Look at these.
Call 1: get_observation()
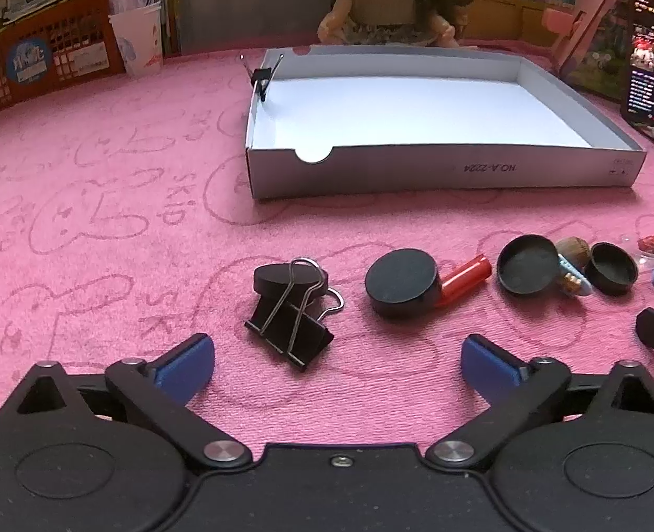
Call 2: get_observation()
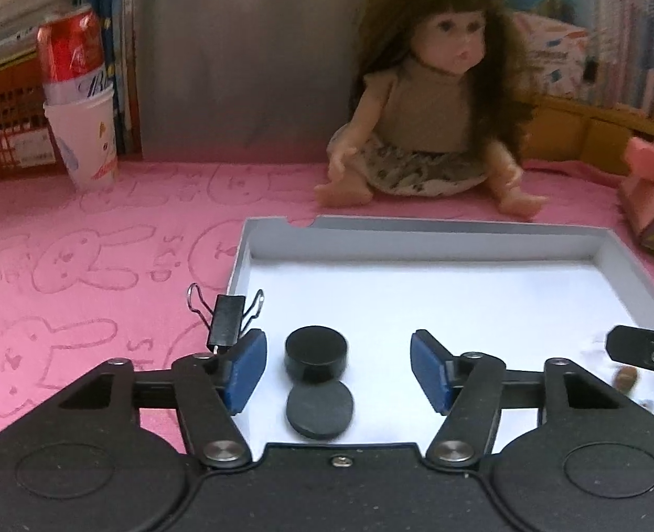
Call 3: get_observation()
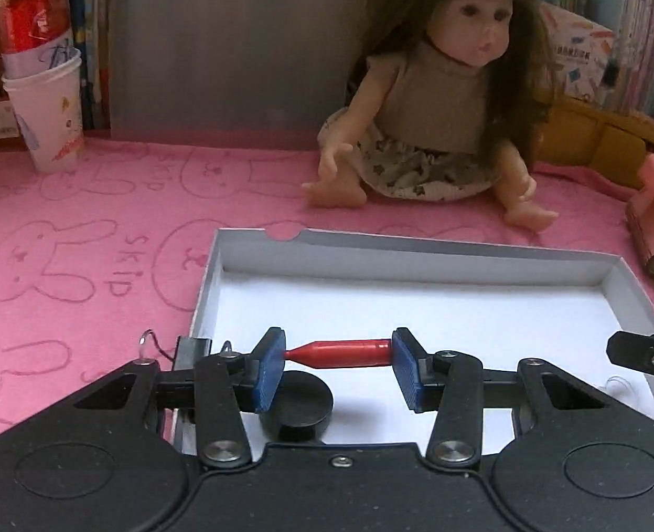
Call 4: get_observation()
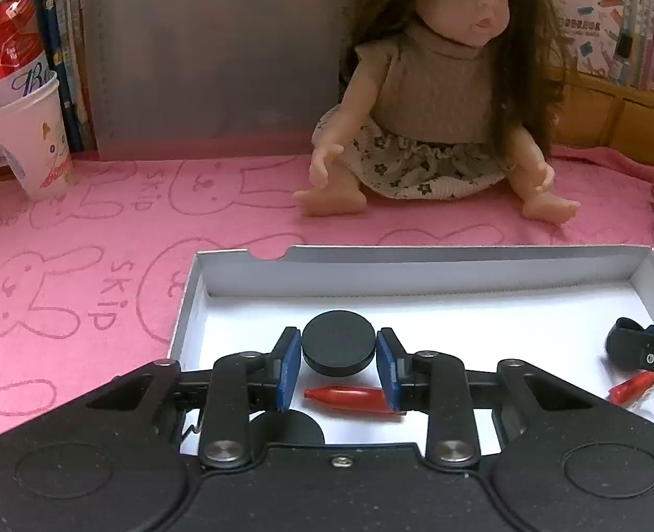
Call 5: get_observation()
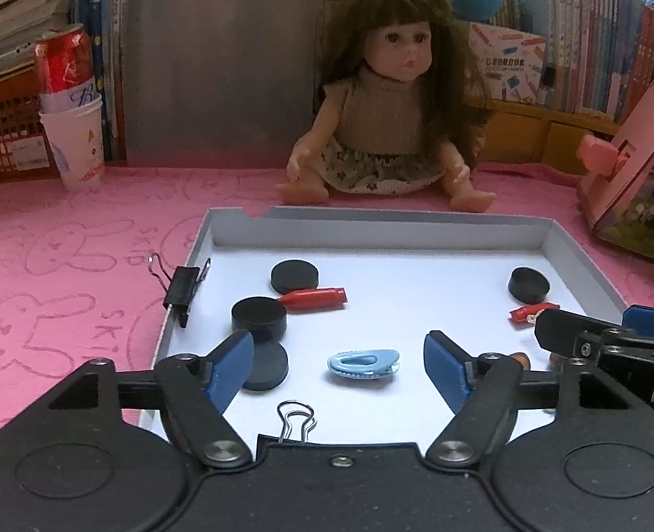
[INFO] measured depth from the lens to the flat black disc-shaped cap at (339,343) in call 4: 6.4 in
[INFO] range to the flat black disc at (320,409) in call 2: 7.1 in
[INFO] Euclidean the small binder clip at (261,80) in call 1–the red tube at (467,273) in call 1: 9.1 in
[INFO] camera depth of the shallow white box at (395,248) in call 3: 9.0 in
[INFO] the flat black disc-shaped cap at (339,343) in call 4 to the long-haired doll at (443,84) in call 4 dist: 7.7 in
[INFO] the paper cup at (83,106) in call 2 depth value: 11.3 in
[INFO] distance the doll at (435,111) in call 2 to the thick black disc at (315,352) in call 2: 9.7 in
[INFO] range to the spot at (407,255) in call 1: 7.0 in
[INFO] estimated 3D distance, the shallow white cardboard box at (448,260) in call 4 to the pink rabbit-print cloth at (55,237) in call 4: 10.8 in
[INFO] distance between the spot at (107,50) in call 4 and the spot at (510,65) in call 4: 13.1 in
